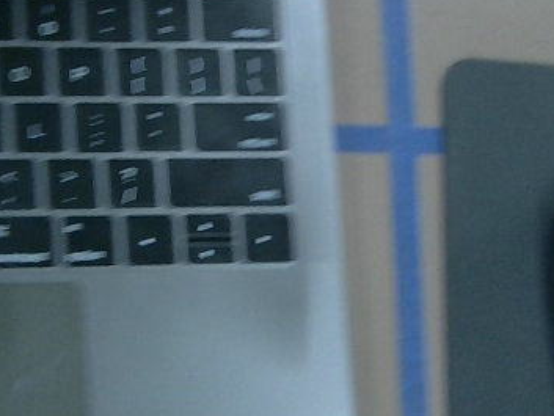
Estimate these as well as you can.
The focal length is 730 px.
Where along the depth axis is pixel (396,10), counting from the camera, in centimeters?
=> 24.9
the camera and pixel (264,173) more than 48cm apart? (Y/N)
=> N.
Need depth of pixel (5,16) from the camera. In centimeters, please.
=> 23.4
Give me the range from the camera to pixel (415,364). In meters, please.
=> 0.243
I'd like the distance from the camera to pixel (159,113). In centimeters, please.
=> 23.5
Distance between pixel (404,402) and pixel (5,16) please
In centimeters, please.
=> 18.1
